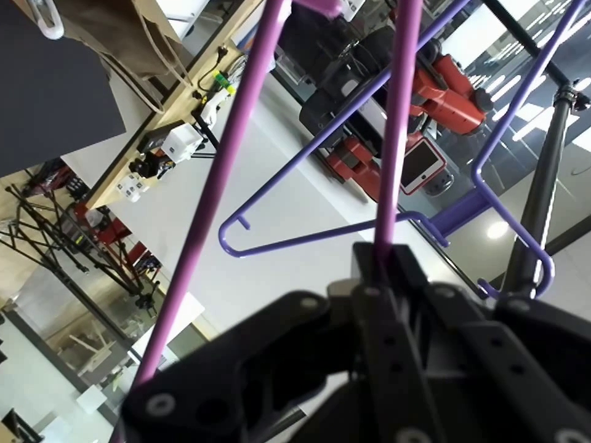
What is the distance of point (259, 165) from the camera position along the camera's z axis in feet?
7.710

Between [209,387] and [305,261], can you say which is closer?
[209,387]

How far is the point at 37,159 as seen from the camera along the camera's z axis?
773 millimetres

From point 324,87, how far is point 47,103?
1.787m

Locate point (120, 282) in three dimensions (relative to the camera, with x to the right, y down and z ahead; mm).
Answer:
(-1152, 403, 2988)

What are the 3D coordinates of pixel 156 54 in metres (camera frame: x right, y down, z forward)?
(-0.201, -0.242, 0.657)

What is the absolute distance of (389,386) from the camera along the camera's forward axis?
8.3 centimetres

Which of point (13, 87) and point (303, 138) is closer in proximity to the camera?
point (13, 87)

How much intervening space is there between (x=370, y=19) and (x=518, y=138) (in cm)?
179.2

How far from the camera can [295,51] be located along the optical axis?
200.3cm

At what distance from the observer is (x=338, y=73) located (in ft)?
7.625

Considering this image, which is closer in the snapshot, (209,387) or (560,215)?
(209,387)

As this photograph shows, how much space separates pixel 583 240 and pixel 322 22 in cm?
233.9

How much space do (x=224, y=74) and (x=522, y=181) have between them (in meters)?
2.713

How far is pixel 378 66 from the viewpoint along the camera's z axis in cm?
225.8

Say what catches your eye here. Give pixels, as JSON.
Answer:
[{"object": "pink clothes hanger", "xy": [396, 135]}, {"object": "purple hanger", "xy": [463, 212]}]

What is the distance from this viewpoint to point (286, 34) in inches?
78.46

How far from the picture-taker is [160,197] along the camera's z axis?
247.0 centimetres
